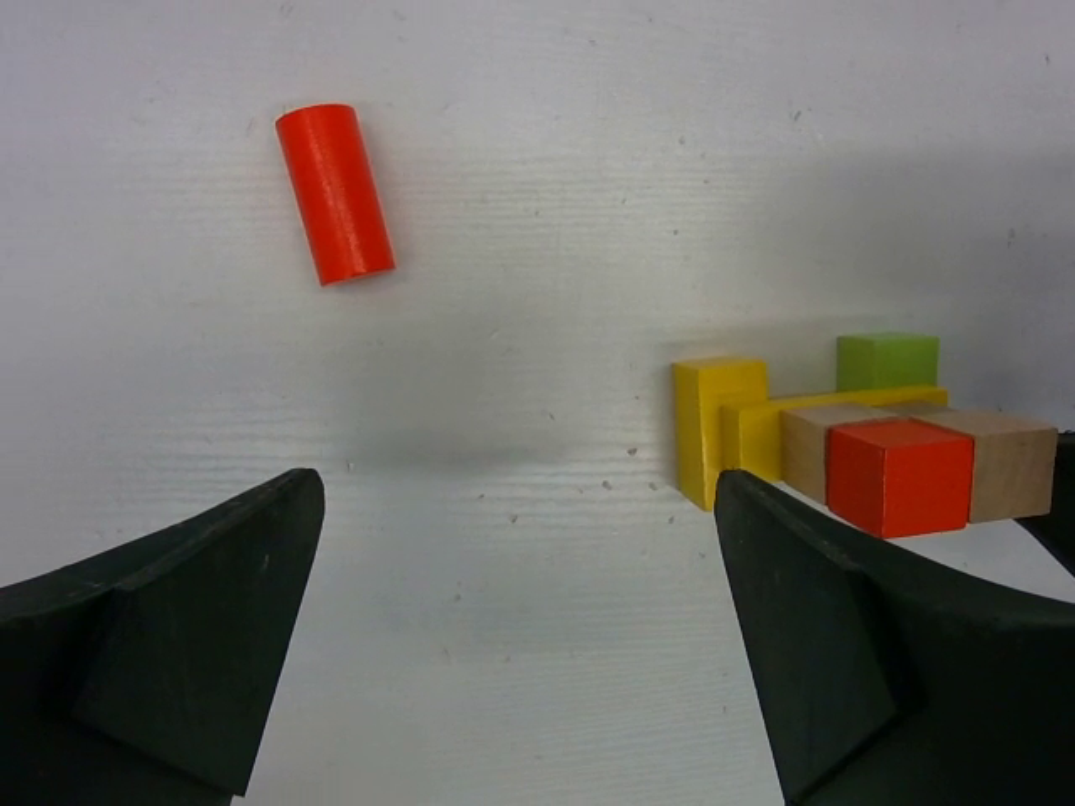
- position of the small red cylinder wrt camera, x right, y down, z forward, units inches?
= (-2.6, -3.1, 7.6)
